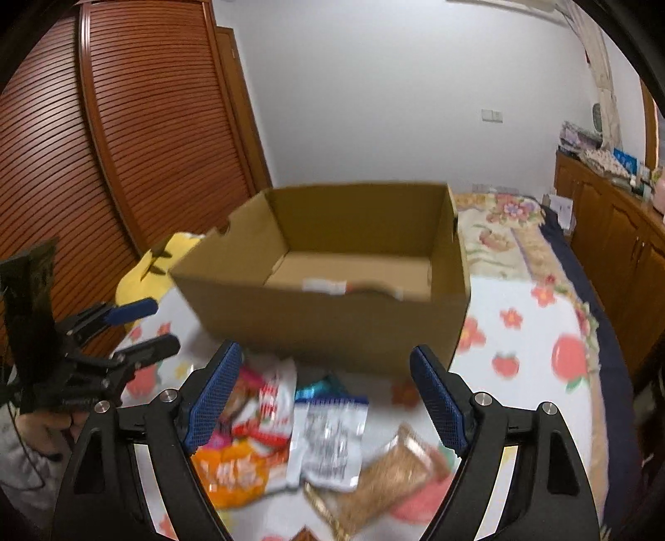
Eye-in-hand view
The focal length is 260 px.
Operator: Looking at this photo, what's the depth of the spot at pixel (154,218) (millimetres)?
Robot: 757 mm
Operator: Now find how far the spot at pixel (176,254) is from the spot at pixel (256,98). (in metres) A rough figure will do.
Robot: 1.86 m
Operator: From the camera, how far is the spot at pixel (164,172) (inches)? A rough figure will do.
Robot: 30 in
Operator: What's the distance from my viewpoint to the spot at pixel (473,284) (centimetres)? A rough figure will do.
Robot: 32 cm
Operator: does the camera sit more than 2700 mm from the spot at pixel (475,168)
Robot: no
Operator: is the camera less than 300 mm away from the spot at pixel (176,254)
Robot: no
